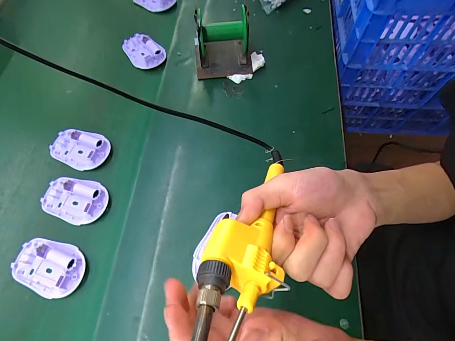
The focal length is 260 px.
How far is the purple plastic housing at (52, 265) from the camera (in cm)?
32.6
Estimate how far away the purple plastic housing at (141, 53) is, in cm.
47.6
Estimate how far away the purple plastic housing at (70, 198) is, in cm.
36.5
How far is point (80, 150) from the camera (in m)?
0.389
